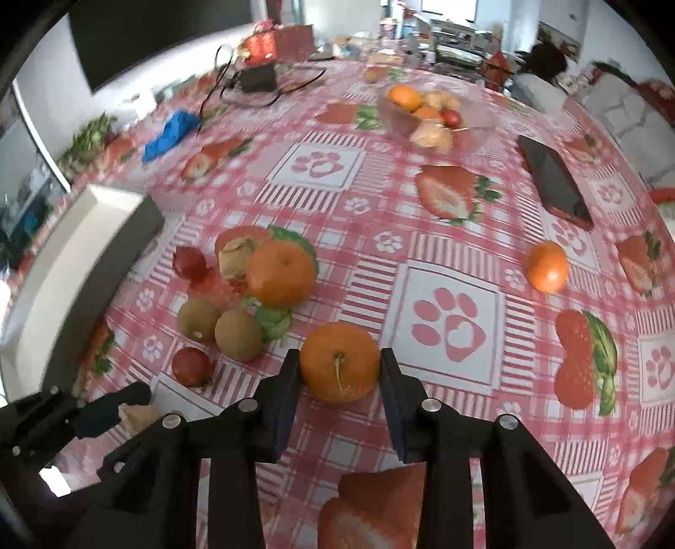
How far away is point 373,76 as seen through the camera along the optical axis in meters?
0.34

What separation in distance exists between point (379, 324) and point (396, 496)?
95 mm

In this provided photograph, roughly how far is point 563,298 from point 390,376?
0.16m

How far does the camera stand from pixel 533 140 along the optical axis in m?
0.24

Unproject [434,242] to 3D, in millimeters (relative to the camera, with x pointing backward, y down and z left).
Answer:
(-168, -31, -64)

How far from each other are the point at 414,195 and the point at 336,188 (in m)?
0.06

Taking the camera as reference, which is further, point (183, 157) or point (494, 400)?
point (183, 157)

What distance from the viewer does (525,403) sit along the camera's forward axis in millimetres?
113

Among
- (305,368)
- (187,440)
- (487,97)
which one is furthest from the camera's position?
(487,97)

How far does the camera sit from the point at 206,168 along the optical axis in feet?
0.75

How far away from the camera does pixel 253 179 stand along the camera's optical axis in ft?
0.69

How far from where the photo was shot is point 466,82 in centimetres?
37.2

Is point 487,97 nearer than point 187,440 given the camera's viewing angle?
No

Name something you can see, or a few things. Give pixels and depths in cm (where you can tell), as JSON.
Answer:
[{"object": "dark phone", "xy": [555, 182]}, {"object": "small orange", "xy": [547, 267], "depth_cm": 13.0}, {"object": "clear bowl", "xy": [397, 118]}]

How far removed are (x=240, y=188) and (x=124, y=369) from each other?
0.576 feet

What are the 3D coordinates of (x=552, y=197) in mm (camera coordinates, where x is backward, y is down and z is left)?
(-187, -92, -215)

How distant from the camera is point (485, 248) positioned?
16.6 centimetres

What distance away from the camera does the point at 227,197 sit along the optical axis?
0.657 feet
